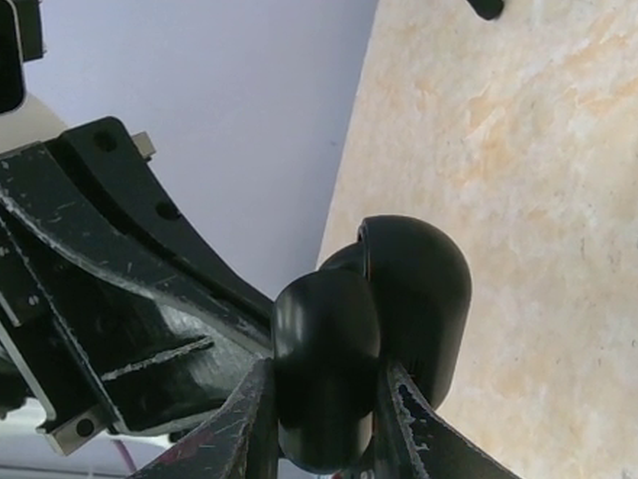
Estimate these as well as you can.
Query: Straight-line distance, the surface at x=383, y=141 to the surface at x=93, y=31?
A. 0.360 m B. 0.178 m
Result: A.
Query: how far the surface at x=560, y=215 from the surface at x=467, y=388
A. 0.129 m B. 0.190 m
Result: A.
Query: Compared with the surface at x=409, y=195, is the surface at x=93, y=31 closer to the camera?
A. Yes B. No
Result: B.
Query: the depth at the surface at x=560, y=215?
A. 0.486 m B. 0.345 m
Result: B.
Query: What's the camera's distance to the surface at x=467, y=388?
A. 0.903 m B. 0.267 m C. 0.401 m D. 0.602 m
Result: C.
Query: depth of the surface at x=383, y=141 relative to the surface at x=551, y=336, how much more
A. 0.313 m B. 0.180 m
Result: A.
Query: Camera distance of the surface at x=412, y=90?
A. 0.278 m B. 0.595 m
Result: B.
